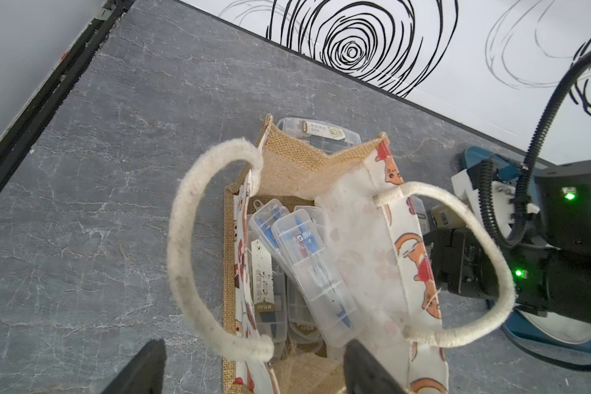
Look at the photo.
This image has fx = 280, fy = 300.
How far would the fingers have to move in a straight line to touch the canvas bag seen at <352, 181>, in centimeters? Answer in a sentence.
From the end effector fingertips to the canvas bag seen at <352, 181> it is 23.8cm.
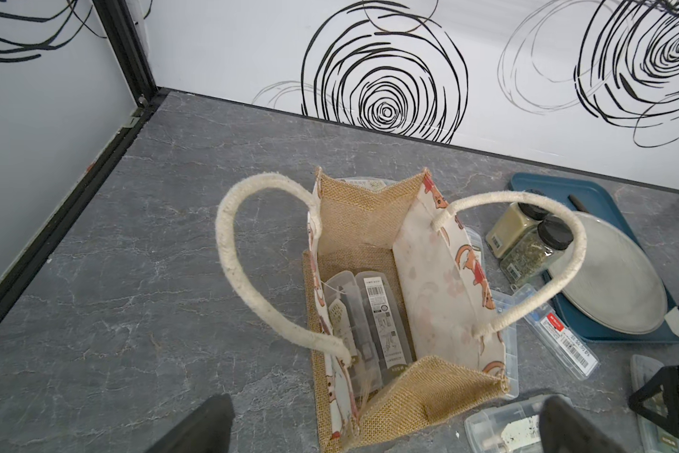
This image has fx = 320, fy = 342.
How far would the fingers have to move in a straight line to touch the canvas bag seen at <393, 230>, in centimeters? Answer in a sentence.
From the end effector fingertips to the canvas bag seen at <393, 230> it is 30.9cm.
